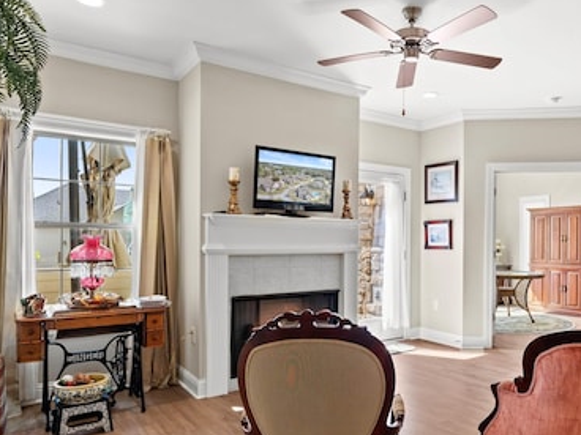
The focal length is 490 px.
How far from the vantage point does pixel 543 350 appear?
1.87 meters

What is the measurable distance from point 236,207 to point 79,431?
1.93m

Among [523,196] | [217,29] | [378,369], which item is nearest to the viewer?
[378,369]

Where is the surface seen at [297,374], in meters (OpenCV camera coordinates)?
(0.03, 0.50, 1.56)

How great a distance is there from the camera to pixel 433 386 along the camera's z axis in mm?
4165

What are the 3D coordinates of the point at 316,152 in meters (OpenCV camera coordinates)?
(0.28, -0.62, 4.83)

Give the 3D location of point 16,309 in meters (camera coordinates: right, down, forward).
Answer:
(-1.97, 0.70, 3.99)

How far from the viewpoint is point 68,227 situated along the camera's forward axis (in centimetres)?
443

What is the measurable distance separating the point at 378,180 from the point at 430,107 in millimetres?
1108

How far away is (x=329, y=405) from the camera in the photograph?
1.56 meters

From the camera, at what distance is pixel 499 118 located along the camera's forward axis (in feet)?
18.4

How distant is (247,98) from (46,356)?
251cm

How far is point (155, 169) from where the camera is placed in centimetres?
447

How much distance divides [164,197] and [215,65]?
1.19 m

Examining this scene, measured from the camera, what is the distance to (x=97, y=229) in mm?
4525

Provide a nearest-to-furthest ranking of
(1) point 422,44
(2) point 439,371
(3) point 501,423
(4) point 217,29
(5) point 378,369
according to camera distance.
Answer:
(5) point 378,369
(3) point 501,423
(1) point 422,44
(4) point 217,29
(2) point 439,371

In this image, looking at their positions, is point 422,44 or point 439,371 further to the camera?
point 439,371

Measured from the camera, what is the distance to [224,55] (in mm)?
4328

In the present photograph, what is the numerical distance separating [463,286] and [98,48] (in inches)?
171

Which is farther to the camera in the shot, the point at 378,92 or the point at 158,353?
the point at 378,92

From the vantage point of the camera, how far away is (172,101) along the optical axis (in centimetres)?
477

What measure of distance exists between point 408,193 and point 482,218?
42.1 inches

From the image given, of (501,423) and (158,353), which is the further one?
(158,353)
